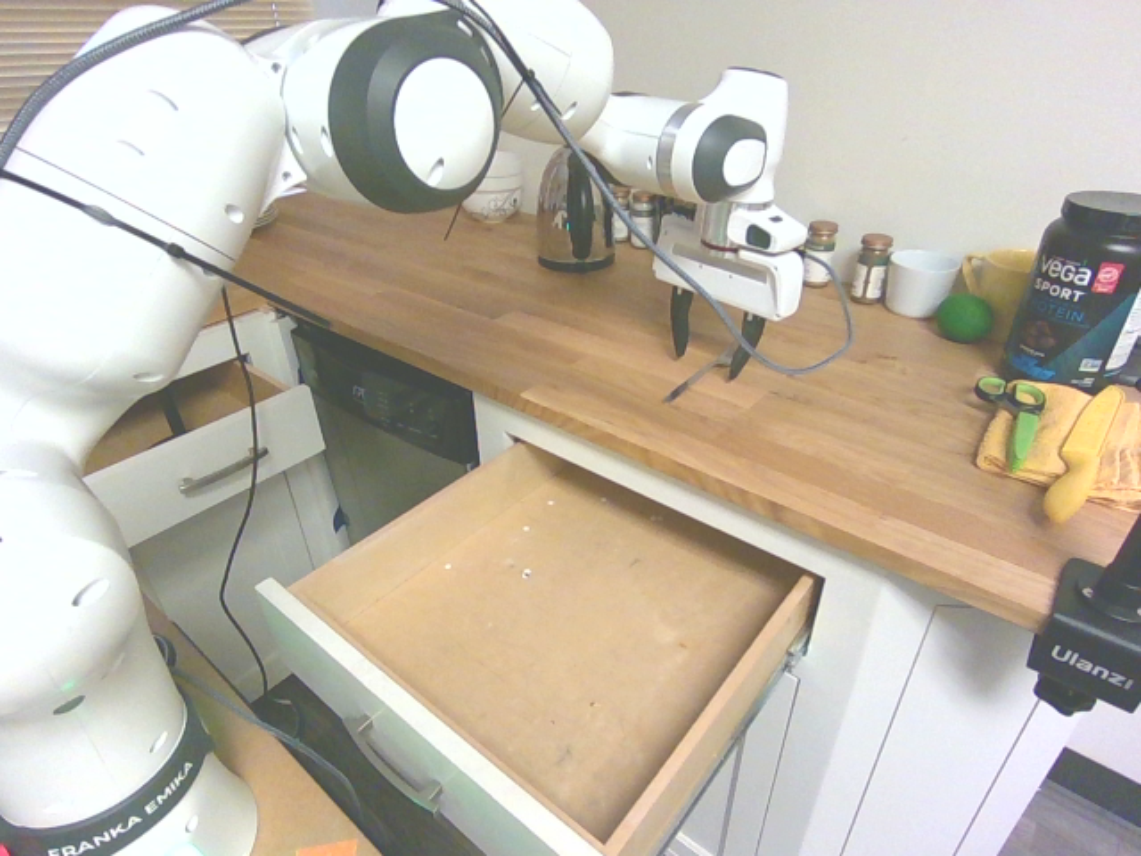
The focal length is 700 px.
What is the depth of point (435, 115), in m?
0.37
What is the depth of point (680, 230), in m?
0.86
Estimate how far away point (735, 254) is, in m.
0.81
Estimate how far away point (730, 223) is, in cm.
77.6
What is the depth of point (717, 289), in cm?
84.3
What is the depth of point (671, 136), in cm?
68.7
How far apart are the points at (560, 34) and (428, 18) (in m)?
0.13
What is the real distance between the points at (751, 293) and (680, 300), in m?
0.11
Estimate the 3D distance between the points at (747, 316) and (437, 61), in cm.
54.6
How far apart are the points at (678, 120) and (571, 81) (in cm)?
22.0
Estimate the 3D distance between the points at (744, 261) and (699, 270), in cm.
6.6
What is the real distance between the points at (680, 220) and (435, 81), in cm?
54.7
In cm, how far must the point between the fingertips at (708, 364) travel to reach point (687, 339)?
4.5
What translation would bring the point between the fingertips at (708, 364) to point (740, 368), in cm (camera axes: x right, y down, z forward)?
3.2, 0.8, -4.0
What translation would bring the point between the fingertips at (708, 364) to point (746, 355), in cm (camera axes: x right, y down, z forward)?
3.6, -0.6, -5.0
